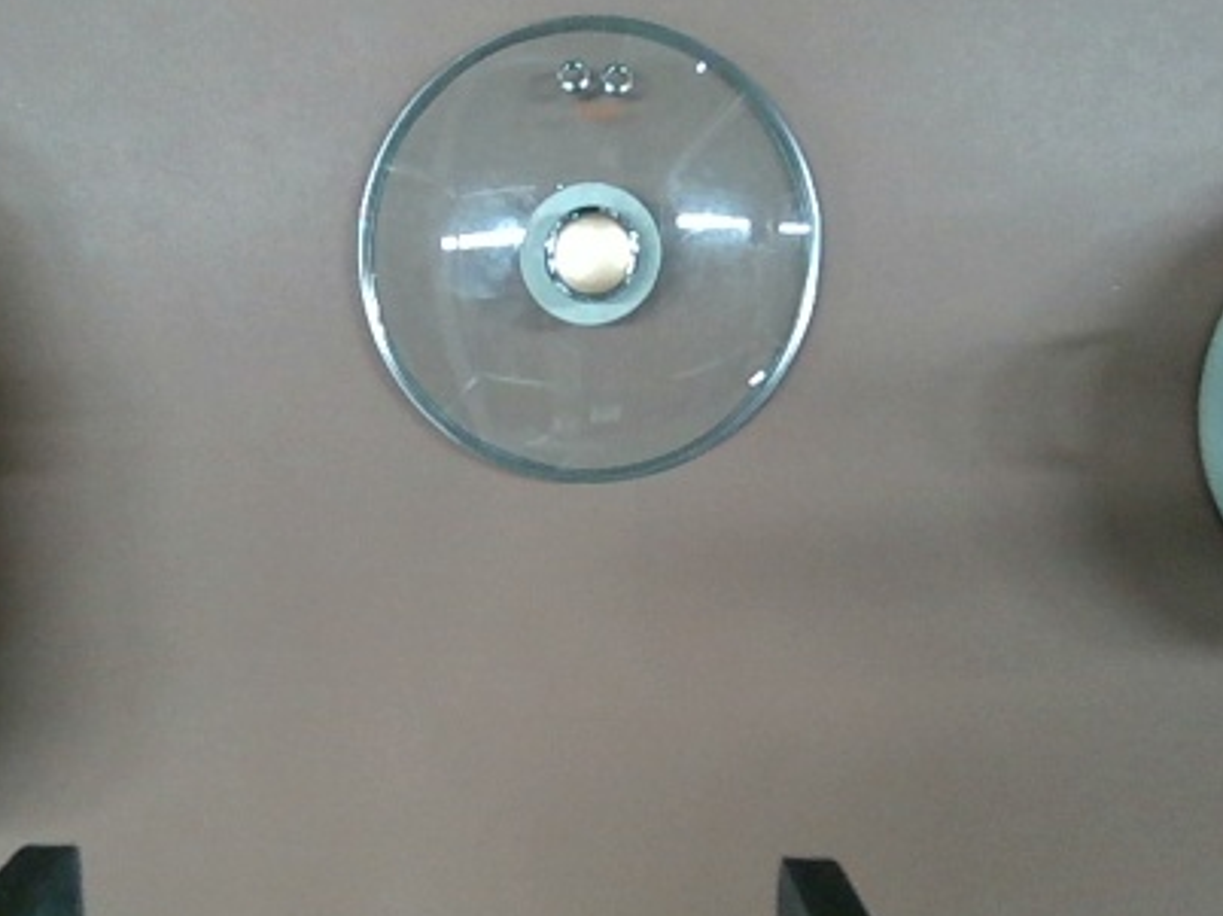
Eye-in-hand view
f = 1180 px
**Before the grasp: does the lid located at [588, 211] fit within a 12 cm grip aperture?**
No

